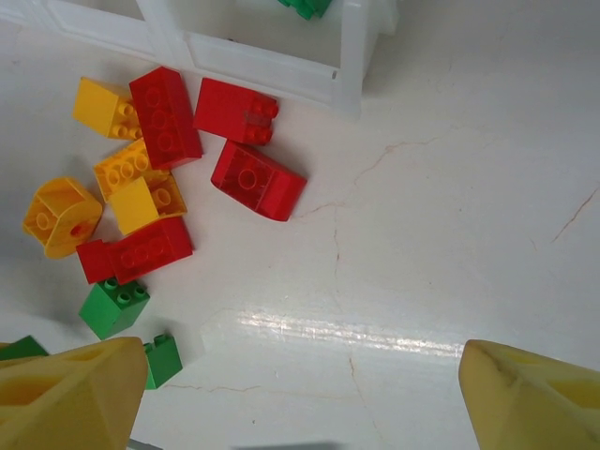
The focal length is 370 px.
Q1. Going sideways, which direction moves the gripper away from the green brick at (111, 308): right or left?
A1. Right

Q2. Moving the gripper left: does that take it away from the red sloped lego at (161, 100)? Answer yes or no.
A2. No

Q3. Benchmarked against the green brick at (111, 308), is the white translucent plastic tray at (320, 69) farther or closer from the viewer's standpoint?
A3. Closer

